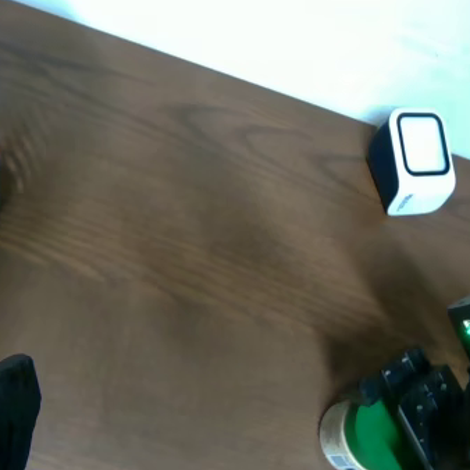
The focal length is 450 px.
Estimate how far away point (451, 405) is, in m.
0.332
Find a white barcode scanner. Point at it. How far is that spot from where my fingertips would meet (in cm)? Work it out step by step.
Where the fingertips would meet: pixel (245, 381), depth ~ 9.5 cm
White barcode scanner: pixel (410, 160), depth ~ 56.4 cm
Ahead = object depth - fingertip depth = 56.4 - 9.5 = 46.9 cm
Right of the fingertips ~ 20.2 cm
Down from the fingertips ~ -10.9 cm
Distance = sqrt(ahead**2 + right**2 + down**2) = sqrt(46.9**2 + 20.2**2 + (-10.9)**2) = 52.2 cm
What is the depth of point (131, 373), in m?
0.429
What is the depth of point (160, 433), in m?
0.411
